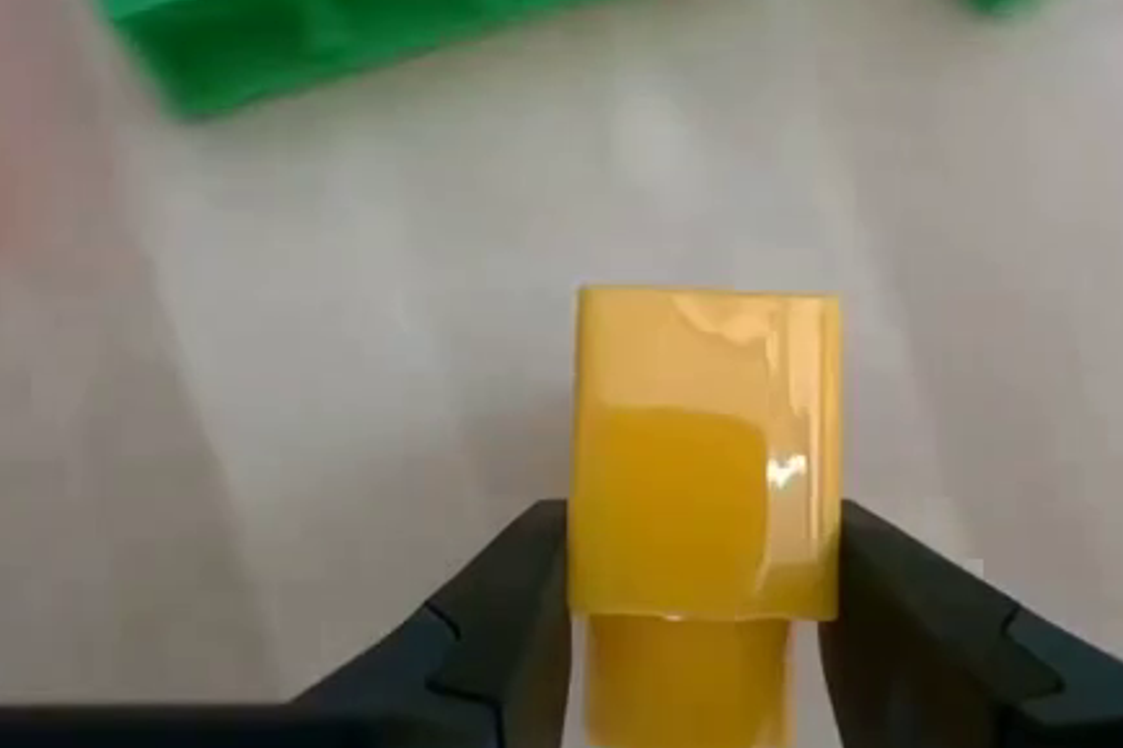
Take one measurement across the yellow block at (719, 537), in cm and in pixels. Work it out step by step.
Real span ≈ 2.9 cm
Edge pixels: (571, 531), (838, 542)
Span in pixels = √((838 - 571)² + (542 - 531)²) = 267 px
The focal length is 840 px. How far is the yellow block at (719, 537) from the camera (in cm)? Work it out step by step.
Distance from the camera = focal length × real span / span in pixels = 840 × 2.9 / 267 = 9.1 cm
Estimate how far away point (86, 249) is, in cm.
15.6
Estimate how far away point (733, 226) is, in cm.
17.6
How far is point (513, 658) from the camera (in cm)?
6.7
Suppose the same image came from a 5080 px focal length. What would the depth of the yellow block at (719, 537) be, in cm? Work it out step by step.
Distance from the camera = focal length × real span / span in pixels = 5080 × 2.9 / 267 = 55.2 cm
